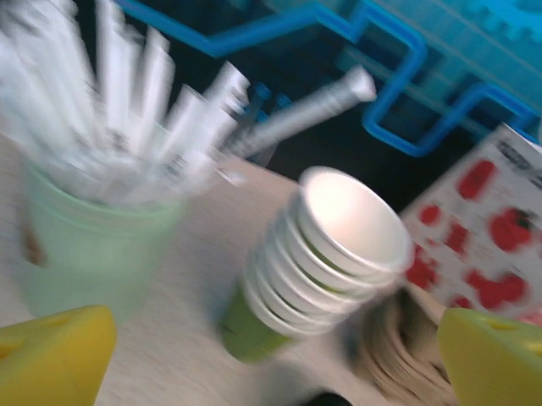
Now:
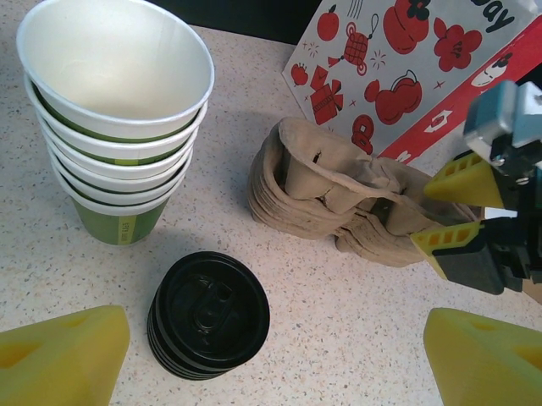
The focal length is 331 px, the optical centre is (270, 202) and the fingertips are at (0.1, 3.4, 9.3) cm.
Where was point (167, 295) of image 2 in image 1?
out of view
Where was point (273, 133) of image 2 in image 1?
[398, 294]
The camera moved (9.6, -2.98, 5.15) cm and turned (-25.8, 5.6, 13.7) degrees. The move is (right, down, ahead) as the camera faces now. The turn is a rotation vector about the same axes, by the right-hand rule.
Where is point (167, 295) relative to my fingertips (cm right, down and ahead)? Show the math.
In image 1: out of view, so can't triangulate
Depth ≈ 25.1 cm
Right of the camera = (x − centre x) × depth / focal length = (167 − 270) × 25.1 / 331 = -7.8 cm
Down from the camera = (y − centre y) × depth / focal length = (295 − 202) × 25.1 / 331 = 7.1 cm
From the fingertips = (right, down, depth) − fingertips = (-7.8, 7.1, 25.1) − (0.1, 3.4, 9.3) = (-7.9, 3.7, 15.8) cm
Between the fingers? no
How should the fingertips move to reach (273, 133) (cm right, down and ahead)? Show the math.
In image 1: (398, 294)
Lens distortion: small
With the camera's turn undone = (398, 294) rotated by (25.8, -5.6, -13.7) degrees = (361, 115)
Shift in x = 361 − 273 = 88 px
Pixels from centre = 361 − 270 = 91 px
Depth = (focal length × move right − pixels from centre × move ahead) / shift = (331 × 9.6 − 91 × 5.15) / 88 = (3177.6 − 468.65) / 88 = 2708.95 / 88 = 30.8 cm
Right of the camera = (x − centre x) × depth / focal length = (273 − 270) × 30.8 / 331 = 0.3 cm
Down from the camera = (y − centre y) × depth / focal length = (133 − 202) × 30.8 / 331 = -6.4 cm
From the fingertips = (right, down, depth) − fingertips = (0.3, -6.4, 30.8) − (0.1, 3.4, 9.3) = (0.2, -9.8, 21.5) cm
Between the fingers? no
